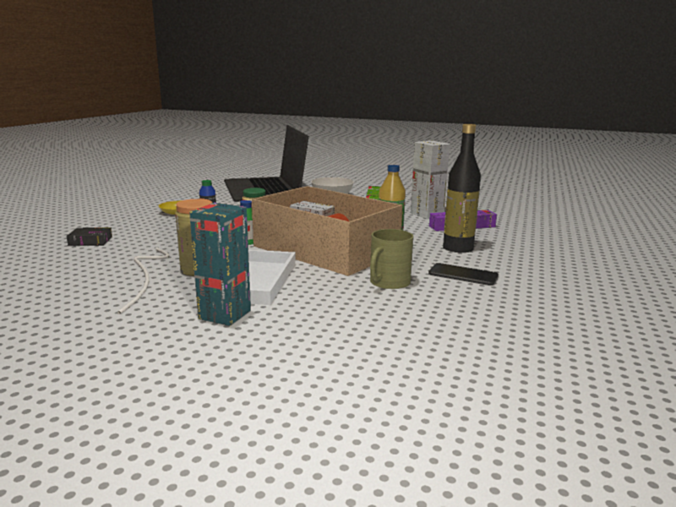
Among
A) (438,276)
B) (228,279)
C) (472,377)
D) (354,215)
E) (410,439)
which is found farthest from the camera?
(354,215)

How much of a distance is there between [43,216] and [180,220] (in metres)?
0.701

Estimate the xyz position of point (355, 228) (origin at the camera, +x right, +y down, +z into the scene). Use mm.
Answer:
(37, -53, 1149)

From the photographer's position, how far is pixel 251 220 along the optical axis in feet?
4.394

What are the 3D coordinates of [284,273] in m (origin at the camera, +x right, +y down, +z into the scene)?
(-0.111, 0.041, 1.126)

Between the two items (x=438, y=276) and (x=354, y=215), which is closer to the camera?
(x=438, y=276)

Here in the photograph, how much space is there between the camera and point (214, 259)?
0.909 metres

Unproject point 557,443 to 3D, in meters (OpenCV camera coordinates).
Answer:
(0.267, 0.231, 0.662)

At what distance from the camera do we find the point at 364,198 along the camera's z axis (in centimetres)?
133.6

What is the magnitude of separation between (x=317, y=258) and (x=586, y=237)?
0.752m

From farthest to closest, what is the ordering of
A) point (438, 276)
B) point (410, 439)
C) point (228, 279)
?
point (438, 276) → point (228, 279) → point (410, 439)

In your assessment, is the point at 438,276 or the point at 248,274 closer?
the point at 248,274

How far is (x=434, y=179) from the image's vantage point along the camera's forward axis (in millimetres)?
1575

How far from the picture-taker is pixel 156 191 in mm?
1895

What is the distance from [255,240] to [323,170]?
1031 millimetres

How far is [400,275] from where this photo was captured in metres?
1.098

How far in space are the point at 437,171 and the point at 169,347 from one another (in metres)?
0.977

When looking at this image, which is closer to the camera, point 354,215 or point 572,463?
point 572,463

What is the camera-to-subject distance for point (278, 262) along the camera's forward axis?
4.034 feet

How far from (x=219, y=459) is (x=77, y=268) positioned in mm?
741

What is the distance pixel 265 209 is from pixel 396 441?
747mm

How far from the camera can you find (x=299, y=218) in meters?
1.219

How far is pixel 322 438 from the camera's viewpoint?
663 mm
